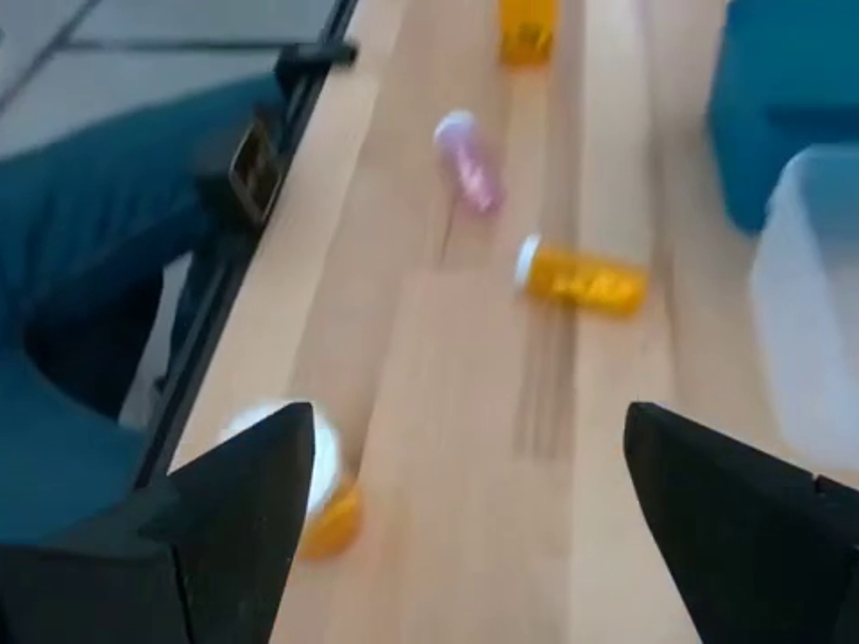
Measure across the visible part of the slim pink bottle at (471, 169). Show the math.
Actual size ~ 6.7 cm
Endpoints: (447, 114), (491, 214)
Size in pixels = sqrt((491 - 447)**2 + (214 - 114)**2) = 109 px
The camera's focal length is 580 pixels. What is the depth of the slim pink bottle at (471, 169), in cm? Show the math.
Distance = focal length * actual size / size in pixels = 580 * 6.7 / 109 = 35.7 cm
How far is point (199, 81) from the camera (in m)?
1.92
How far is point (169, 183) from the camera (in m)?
0.54
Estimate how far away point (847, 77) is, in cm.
33.7
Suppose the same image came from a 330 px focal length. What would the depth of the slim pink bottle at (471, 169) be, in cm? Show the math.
Distance = focal length * actual size / size in pixels = 330 * 6.7 / 109 = 20.3 cm
